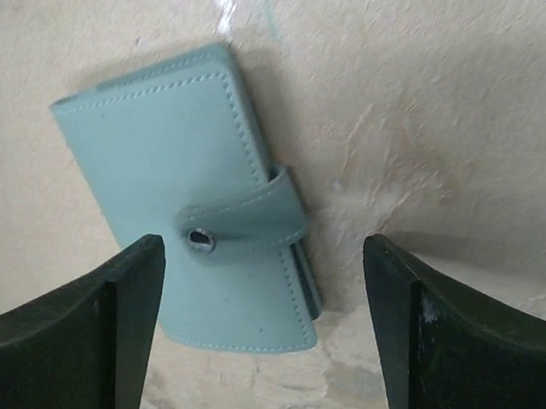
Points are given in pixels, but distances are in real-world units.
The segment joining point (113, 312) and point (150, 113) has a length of 0.070 meters.
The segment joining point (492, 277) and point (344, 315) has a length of 0.055 meters.
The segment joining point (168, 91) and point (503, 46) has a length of 0.091 meters.
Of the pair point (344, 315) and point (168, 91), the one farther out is point (344, 315).
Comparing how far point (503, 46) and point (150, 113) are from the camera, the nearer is point (503, 46).
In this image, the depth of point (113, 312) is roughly 0.100 meters.
